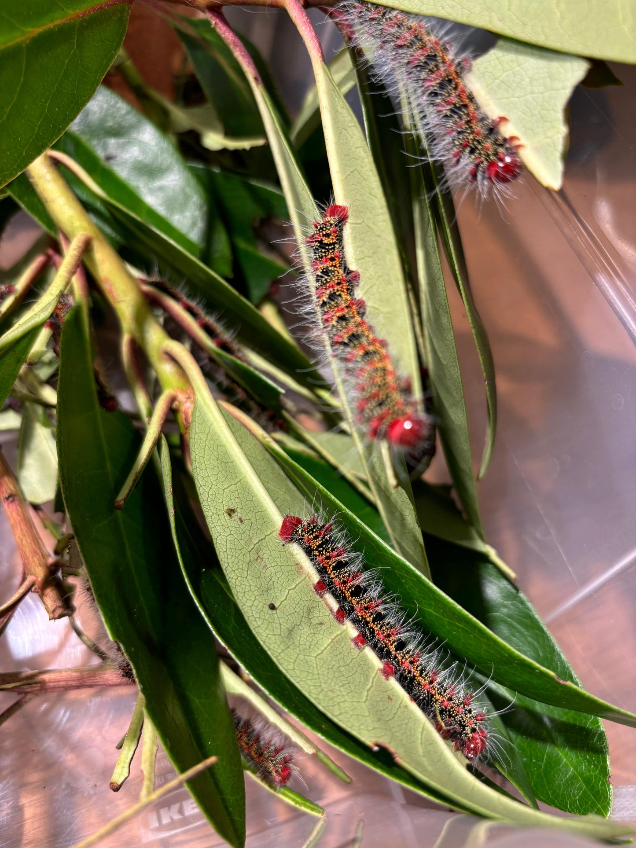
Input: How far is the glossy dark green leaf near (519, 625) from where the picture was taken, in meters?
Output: Maybe 0.164 m.
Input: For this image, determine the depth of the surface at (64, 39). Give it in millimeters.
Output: I'd say 124 mm.
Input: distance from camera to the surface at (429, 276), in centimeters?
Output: Around 14.5 cm.
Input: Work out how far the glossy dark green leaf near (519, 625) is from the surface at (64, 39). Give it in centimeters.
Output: ~12.7 cm
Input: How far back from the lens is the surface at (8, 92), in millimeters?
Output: It's about 118 mm away.
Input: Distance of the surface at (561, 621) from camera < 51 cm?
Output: yep
